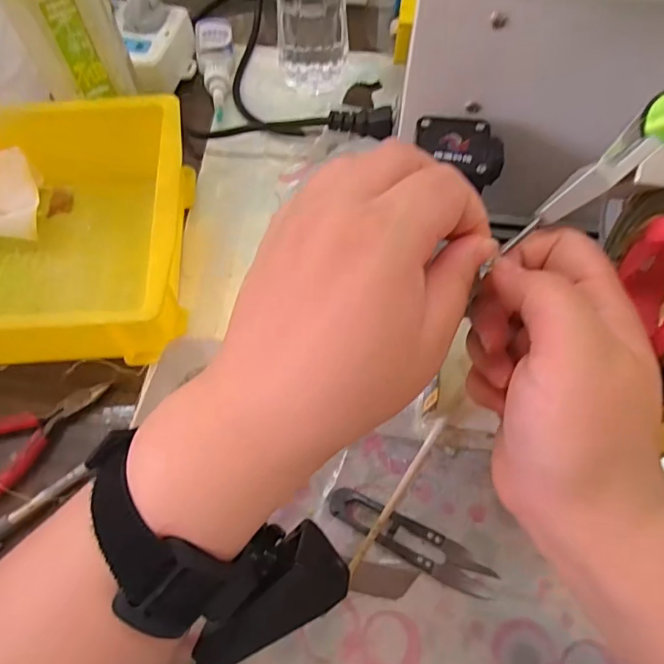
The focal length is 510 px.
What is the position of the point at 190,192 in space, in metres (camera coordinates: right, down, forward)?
(-0.114, -0.112, 0.412)

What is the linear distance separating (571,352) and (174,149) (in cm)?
28.0

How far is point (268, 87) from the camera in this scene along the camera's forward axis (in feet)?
1.53

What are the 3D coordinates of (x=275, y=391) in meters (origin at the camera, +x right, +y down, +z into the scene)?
(-0.019, 0.020, 0.171)

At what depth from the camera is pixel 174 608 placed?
0.17 meters

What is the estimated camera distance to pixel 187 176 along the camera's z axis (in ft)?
1.35

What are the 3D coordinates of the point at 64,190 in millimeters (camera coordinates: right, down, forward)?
(-217, -114, 413)

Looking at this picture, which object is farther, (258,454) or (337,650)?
(337,650)

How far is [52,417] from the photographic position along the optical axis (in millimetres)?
324

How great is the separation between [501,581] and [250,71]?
0.46 metres

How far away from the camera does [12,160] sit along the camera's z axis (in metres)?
0.36

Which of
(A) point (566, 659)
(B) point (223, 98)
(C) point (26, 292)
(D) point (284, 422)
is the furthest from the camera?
(B) point (223, 98)

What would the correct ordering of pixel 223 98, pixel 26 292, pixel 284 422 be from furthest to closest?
pixel 223 98, pixel 26 292, pixel 284 422

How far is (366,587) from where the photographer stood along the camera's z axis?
0.29 meters

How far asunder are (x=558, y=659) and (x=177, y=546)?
0.23 meters

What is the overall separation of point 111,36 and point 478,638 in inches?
17.32

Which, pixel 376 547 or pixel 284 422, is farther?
pixel 376 547

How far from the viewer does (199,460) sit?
17.4 cm

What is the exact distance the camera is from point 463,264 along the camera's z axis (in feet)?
0.62

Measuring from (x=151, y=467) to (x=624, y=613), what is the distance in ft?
0.56

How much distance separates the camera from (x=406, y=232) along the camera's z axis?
16.2 cm

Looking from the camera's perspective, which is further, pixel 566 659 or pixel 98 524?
pixel 566 659

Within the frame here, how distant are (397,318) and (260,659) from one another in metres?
0.22
